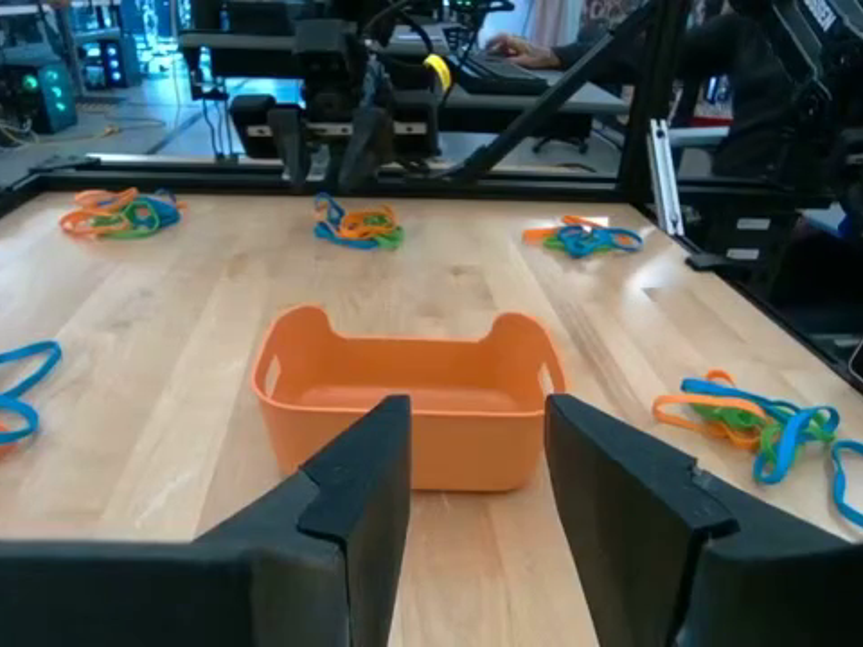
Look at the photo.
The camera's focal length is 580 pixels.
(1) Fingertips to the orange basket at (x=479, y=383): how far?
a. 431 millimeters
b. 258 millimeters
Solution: b. 258 millimeters
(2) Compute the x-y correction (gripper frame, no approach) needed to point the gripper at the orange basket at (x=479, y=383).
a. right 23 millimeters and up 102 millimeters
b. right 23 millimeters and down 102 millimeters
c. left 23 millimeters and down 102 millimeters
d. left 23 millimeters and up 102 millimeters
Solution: b. right 23 millimeters and down 102 millimeters
